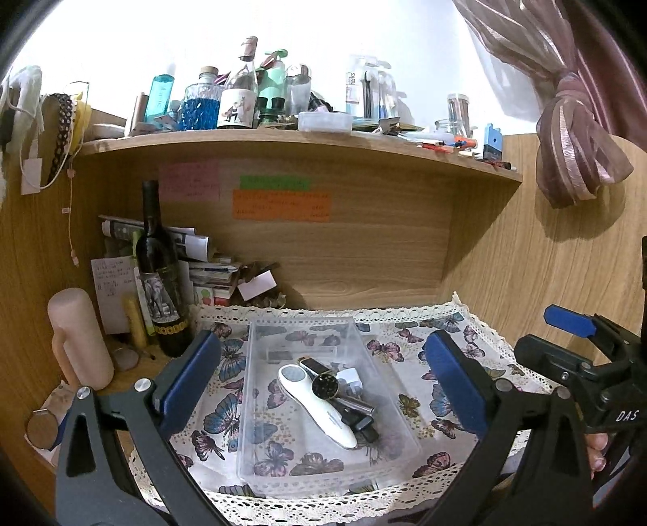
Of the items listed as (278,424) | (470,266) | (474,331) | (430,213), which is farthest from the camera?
(430,213)

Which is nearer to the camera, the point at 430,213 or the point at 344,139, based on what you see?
the point at 344,139

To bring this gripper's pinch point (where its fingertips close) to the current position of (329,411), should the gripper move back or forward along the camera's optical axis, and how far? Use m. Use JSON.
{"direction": "forward", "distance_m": 0.125}

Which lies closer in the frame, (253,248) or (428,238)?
(253,248)

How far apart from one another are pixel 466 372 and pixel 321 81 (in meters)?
0.57

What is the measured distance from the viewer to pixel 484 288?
45.0cm

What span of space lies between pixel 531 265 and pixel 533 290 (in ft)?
0.15

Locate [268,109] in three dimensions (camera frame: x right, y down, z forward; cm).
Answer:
(-8.3, -23.2, 32.3)

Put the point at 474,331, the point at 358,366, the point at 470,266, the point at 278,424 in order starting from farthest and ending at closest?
1. the point at 470,266
2. the point at 474,331
3. the point at 358,366
4. the point at 278,424

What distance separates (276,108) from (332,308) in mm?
447

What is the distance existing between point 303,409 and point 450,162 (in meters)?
0.40

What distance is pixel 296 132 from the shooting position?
264 mm

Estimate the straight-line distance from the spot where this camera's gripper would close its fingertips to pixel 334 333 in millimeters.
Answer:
332

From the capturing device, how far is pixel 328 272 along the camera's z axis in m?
0.56

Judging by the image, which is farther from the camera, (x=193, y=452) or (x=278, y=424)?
(x=278, y=424)

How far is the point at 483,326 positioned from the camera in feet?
1.42

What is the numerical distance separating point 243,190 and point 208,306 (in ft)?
0.79

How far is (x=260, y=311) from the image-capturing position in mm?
445

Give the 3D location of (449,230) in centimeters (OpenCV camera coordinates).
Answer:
(32.8, -7.9, 57.8)

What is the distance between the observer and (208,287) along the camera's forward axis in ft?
1.34

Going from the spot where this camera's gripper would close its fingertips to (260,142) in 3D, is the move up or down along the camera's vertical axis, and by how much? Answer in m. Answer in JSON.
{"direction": "up", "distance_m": 0.181}

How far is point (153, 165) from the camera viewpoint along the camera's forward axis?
0.41m

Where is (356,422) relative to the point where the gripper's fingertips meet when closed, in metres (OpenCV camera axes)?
(0.040, 0.155, 0.115)

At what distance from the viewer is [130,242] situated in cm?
33.5

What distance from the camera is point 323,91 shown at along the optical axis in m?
0.45

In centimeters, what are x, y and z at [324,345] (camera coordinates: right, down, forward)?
(0.2, 15.3, 42.7)

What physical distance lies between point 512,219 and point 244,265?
22.10 inches
